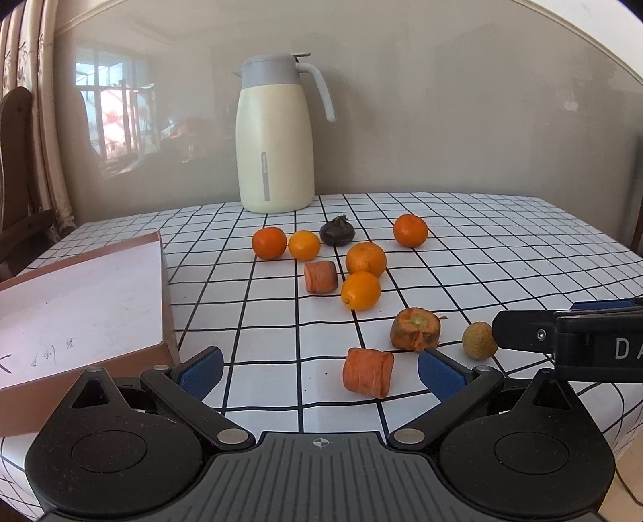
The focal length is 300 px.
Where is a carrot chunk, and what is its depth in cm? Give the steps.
Location: (368, 372)
Edges: (343, 368), (391, 376)
Size in the image = sqrt((391 - 343)^2 + (376 - 368)^2) = 49 px
Actual size: about 2.9 cm
Distance = focal length * actual size / size in the image = 300 * 2.9 / 49 = 17.8 cm
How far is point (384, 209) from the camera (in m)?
0.50
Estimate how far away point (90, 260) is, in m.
0.28
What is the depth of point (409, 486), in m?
0.04
